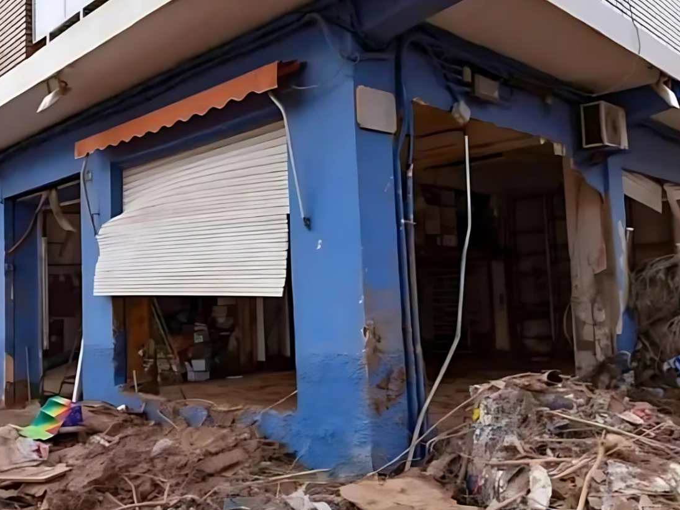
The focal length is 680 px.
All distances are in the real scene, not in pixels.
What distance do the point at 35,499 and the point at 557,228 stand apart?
9.34m

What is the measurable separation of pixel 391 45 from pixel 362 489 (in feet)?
10.5

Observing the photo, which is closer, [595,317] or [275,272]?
[275,272]

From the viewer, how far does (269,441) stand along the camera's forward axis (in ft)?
17.3

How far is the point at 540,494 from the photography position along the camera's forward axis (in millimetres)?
3691

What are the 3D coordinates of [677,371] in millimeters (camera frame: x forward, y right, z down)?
(7138, 3383, 1176)

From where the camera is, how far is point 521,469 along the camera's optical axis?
13.1ft

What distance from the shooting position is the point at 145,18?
5251 millimetres

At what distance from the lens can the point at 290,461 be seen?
202 inches

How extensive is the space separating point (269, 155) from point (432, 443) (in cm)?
258

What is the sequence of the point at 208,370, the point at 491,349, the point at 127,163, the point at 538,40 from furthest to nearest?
the point at 491,349 → the point at 208,370 → the point at 127,163 → the point at 538,40

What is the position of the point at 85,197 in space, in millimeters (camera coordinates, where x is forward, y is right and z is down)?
(7359, -2831, -641)

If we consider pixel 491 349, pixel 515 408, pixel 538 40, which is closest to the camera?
pixel 515 408

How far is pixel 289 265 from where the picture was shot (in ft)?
19.9

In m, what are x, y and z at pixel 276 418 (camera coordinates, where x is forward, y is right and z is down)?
(5.35, -0.51, 1.29)

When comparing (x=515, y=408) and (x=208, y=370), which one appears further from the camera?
(x=208, y=370)

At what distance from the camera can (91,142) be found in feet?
22.0

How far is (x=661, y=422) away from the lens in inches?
185

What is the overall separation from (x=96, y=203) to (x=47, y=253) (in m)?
3.46

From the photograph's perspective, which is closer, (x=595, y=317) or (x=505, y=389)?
(x=505, y=389)

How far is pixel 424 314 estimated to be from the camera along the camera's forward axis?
1138 centimetres

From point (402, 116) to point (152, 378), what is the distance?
3.95 meters

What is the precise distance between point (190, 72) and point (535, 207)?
24.3 feet
